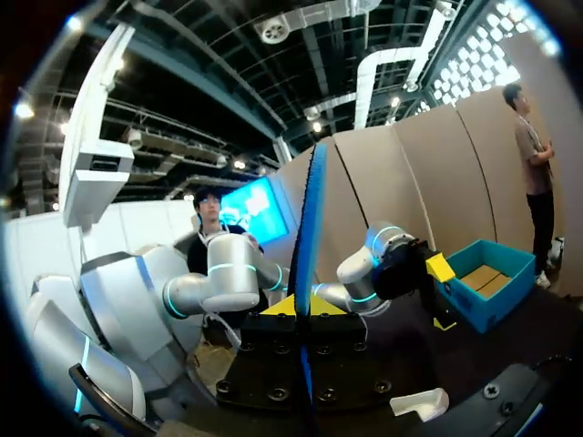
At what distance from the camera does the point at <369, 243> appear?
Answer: about 47cm
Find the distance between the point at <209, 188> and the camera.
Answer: about 103cm
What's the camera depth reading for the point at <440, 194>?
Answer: about 157cm
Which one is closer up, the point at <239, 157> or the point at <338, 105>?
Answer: the point at <338, 105>
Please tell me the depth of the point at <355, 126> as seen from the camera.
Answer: about 553cm
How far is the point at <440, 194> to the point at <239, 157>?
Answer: about 572cm
